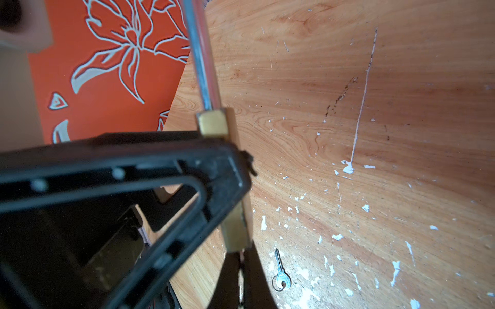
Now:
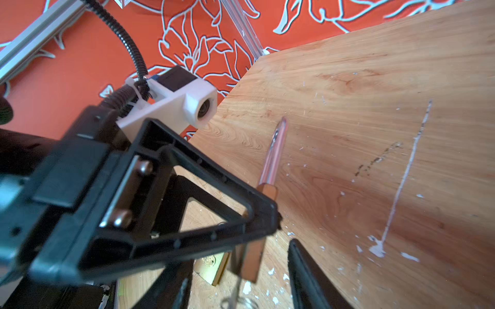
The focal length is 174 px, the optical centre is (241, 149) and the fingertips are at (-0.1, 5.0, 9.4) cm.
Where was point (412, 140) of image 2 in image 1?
[365, 72]
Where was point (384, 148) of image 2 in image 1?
[344, 85]
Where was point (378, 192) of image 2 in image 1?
[344, 125]
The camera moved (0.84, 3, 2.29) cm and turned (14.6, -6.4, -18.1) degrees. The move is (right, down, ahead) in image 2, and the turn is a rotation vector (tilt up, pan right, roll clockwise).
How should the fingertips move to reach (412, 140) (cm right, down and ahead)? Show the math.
In image 1: (365, 72)
Lens distortion: small, but non-square pixels can throw off triangulation
Estimated depth ~ 18.8 cm
Right of the camera = (x - centre x) * depth / focal length = (412 - 241) * 18.8 / 174 = 18.5 cm
Down from the camera = (y - centre y) * depth / focal length = (140 - 149) * 18.8 / 174 = -1.0 cm
From the fingertips = (right, down, depth) - fingertips = (18.5, -1.0, 18.8) - (-0.1, 5.0, 9.4) = (18.6, -6.0, 9.4) cm
Between the fingers? no
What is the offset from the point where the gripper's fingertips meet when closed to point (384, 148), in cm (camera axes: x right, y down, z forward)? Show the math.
In image 1: (344, 85)
Lens distortion: small, but non-square pixels can throw off triangulation
Estimated depth ~ 20.1 cm
Right of the camera = (x - centre x) * depth / focal length = (384 - 241) * 20.1 / 174 = 16.5 cm
Down from the camera = (y - centre y) * depth / focal length = (148 - 149) * 20.1 / 174 = -0.1 cm
From the fingertips = (right, down, depth) - fingertips = (16.5, -0.1, 20.1) - (-0.1, 5.0, 9.4) = (16.6, -5.1, 10.7) cm
Between the fingers? no
